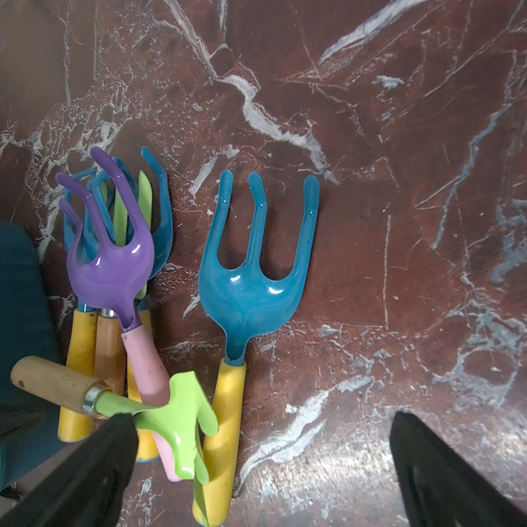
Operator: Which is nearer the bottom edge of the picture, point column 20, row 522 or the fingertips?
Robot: point column 20, row 522
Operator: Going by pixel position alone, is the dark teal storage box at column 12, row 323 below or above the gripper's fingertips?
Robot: above
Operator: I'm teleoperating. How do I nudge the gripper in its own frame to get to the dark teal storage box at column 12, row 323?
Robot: left 21.5 cm / down 7.2 cm / forward 14.0 cm
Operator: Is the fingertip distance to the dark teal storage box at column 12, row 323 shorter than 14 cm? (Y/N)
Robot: N
